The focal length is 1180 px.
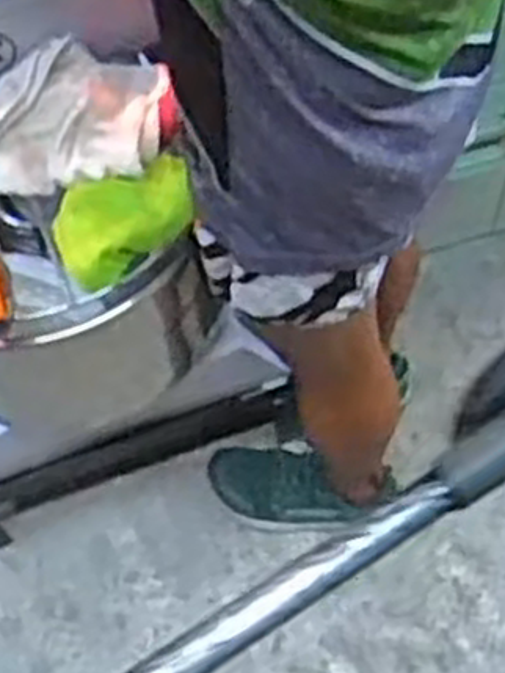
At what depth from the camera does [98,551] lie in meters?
1.67

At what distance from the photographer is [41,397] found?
56.18 inches

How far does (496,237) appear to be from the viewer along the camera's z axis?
6.165 ft

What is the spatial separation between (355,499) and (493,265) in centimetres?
48.2

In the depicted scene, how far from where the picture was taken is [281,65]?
824 mm

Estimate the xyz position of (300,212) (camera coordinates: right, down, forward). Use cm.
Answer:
(3.9, -10.2, 97.0)

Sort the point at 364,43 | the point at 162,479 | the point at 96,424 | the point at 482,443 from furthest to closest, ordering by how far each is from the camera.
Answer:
the point at 162,479 → the point at 96,424 → the point at 364,43 → the point at 482,443

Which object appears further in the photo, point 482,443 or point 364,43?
point 364,43

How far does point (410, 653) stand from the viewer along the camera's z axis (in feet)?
5.25

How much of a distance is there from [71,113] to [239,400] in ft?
2.00

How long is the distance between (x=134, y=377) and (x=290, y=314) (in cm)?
35.4

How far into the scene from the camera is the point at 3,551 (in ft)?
5.52

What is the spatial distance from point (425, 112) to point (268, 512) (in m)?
0.87

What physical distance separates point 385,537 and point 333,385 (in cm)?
77.7

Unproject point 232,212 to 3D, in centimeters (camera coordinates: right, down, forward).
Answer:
(-1.7, -10.5, 99.9)

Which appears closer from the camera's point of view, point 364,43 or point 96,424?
point 364,43

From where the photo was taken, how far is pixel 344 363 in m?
1.22

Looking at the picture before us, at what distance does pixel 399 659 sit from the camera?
1.60 m

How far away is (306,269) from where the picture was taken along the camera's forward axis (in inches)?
41.28

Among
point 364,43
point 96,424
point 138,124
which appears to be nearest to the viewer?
point 364,43

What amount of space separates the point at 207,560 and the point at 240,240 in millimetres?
739

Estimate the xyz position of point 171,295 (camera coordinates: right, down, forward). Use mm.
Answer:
(-92, -47, 1346)
